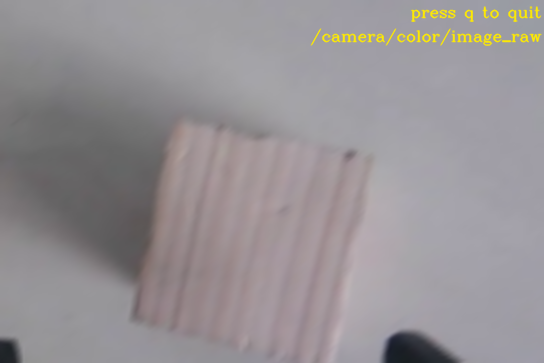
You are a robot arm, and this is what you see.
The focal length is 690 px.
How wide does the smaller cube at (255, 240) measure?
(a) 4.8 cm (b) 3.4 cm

a

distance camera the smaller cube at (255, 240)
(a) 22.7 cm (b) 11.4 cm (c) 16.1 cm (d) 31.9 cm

c

